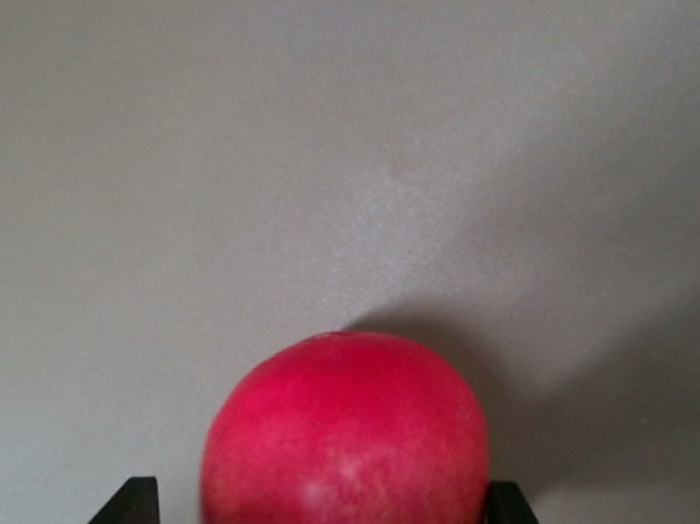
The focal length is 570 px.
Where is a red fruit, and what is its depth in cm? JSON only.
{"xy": [342, 489], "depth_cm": 12.6}
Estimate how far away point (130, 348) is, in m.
0.216
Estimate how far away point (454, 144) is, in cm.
16.5
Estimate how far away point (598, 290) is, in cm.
15.7
